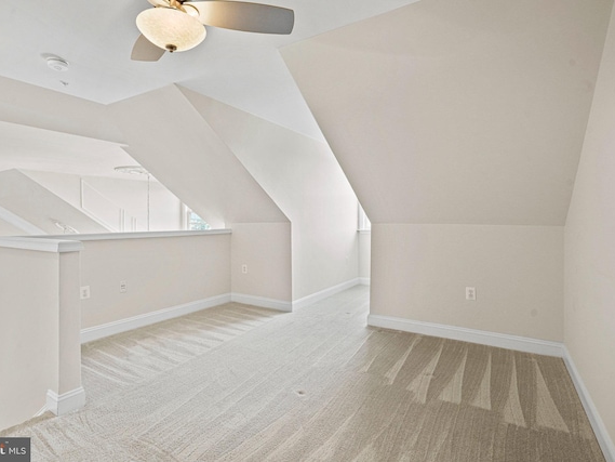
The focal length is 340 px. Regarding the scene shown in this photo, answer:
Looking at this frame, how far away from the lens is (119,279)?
3.47 metres

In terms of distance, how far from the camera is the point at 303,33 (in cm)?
221

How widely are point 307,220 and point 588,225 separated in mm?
3067

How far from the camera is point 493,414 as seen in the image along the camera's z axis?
2.03 meters

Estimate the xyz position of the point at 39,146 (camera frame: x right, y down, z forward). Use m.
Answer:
(-3.36, -1.06, 4.16)

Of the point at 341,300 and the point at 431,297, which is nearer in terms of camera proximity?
the point at 431,297

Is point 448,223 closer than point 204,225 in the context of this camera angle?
Yes

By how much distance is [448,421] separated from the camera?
1.97m

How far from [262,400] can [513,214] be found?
255 centimetres

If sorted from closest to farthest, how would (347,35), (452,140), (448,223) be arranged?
(347,35) < (452,140) < (448,223)

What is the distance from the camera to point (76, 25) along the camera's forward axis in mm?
2049

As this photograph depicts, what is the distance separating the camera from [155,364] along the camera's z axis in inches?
107

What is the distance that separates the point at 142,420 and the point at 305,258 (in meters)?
2.90

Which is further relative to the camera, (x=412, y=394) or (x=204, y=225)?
(x=204, y=225)

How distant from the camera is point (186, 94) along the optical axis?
3.11 meters

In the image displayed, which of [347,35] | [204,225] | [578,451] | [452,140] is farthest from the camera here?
[204,225]

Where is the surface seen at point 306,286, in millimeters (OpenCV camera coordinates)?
(-16, 755, 4610)

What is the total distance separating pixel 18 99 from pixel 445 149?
3736mm

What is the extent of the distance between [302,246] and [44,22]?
3.28 metres

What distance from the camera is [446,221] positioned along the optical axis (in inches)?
130

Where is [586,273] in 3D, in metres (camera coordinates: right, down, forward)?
(1.78, 0.27, 2.19)

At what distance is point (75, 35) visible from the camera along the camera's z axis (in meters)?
2.16

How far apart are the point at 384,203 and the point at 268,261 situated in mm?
1789
